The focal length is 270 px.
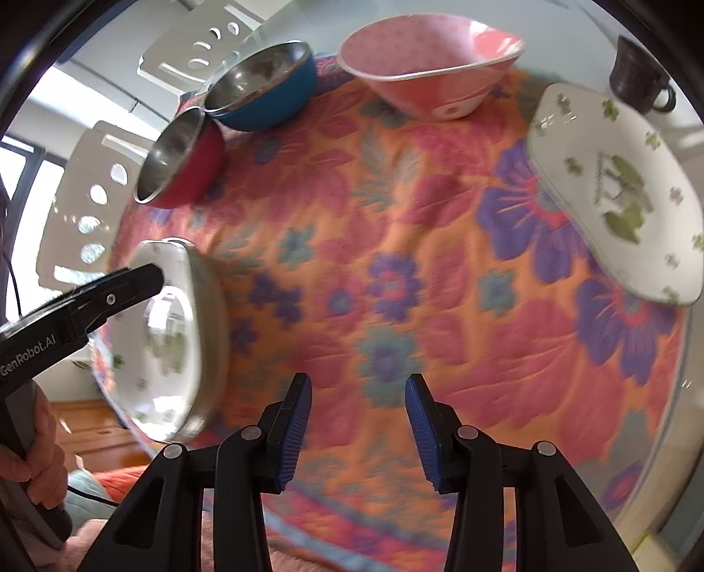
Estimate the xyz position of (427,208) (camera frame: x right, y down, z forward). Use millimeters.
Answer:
(52, -71, 175)

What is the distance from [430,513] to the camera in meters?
0.148

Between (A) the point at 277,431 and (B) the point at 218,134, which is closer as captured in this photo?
(A) the point at 277,431

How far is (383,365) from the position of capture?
0.174m

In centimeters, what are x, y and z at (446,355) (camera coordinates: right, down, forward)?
(5.8, 2.8, 16.2)

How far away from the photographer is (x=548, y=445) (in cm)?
6.0

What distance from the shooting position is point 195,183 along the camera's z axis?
22.0 centimetres

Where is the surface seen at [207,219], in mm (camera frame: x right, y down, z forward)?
(-153, -96, 245)

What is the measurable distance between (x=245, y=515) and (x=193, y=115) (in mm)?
339

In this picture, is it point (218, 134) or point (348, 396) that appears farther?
point (218, 134)

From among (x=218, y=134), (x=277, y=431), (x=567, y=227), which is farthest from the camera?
(x=218, y=134)

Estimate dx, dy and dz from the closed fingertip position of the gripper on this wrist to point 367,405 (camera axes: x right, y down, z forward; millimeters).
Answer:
(8, 26, 45)

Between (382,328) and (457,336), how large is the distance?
4.9 cm

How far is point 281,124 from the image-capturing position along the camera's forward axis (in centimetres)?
23.2

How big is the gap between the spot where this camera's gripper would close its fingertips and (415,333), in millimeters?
60

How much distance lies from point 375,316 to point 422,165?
0.120 m

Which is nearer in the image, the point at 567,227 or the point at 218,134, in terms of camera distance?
the point at 567,227

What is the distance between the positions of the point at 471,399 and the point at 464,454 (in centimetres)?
9.7

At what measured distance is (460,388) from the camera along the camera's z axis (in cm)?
15.6

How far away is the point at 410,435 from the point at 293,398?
10.1 cm

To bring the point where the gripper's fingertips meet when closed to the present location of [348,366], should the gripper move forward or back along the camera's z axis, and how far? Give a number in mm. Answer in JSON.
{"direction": "forward", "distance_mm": 52}

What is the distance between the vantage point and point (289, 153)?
0.221 metres

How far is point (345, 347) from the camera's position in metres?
0.184

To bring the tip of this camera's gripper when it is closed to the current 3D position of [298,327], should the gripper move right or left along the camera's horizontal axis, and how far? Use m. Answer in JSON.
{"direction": "left", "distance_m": 0.041}

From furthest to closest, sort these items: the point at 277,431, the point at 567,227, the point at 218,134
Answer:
the point at 218,134 > the point at 567,227 > the point at 277,431

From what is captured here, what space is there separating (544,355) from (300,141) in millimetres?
269

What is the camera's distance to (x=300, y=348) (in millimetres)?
194
